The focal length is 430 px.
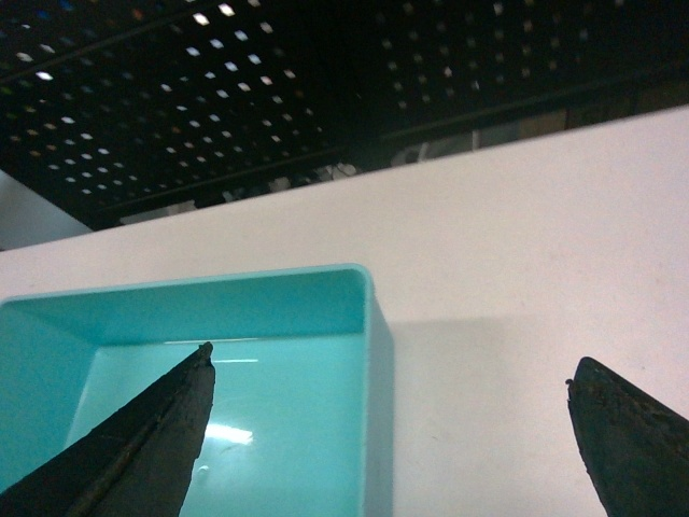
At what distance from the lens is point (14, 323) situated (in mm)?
365

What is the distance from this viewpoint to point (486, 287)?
1.143 ft

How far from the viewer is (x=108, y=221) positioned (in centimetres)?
85.6

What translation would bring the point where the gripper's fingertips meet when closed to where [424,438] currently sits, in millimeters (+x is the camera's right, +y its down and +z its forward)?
(43, 99, 203)

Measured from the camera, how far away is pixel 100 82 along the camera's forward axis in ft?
2.006

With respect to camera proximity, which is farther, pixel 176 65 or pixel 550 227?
pixel 176 65

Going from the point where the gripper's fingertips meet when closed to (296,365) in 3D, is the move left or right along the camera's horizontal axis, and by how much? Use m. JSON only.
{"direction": "left", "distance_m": 0.055}

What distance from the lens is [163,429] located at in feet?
0.250

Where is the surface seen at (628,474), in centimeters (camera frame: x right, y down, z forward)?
(5.2, 3.9, 8.0)

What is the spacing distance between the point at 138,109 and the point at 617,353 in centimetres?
68.6

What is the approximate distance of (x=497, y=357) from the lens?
1.051ft

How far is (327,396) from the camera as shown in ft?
1.121

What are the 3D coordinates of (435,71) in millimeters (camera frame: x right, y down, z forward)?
(113, -264, 580)

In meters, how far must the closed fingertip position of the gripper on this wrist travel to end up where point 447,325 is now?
0.251

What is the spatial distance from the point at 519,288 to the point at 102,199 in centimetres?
78.0

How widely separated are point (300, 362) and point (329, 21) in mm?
426

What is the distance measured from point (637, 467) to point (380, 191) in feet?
1.460

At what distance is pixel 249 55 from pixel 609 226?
1.583ft

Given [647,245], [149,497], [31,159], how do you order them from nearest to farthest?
[149,497] < [647,245] < [31,159]

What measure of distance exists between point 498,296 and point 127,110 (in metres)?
0.612

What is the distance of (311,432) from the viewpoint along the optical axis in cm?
33.4

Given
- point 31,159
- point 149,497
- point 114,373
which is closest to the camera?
point 149,497

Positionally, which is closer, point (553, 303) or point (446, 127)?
point (553, 303)

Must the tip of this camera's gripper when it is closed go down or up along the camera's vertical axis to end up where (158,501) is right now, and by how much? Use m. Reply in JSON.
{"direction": "down", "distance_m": 0.020}

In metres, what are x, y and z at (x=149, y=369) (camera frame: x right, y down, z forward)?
(-0.195, 0.099, 0.412)

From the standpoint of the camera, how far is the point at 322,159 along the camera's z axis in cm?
71.1

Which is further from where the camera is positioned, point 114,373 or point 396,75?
point 396,75
